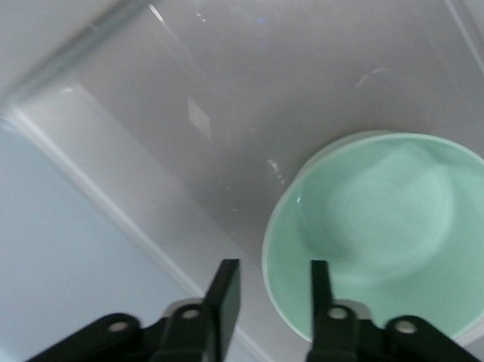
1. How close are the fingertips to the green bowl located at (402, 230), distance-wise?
About 3.8in
